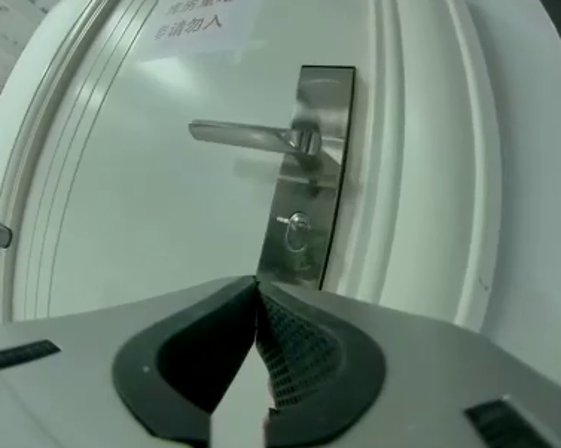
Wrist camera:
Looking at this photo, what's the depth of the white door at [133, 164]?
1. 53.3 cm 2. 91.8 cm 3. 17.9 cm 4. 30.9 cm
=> 4. 30.9 cm
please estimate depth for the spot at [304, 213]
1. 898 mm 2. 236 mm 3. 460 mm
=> 2. 236 mm
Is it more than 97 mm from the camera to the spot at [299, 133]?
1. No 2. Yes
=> 2. Yes
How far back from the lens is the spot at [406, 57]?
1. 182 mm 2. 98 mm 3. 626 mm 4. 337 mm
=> 1. 182 mm
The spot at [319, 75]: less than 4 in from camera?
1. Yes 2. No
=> 2. No
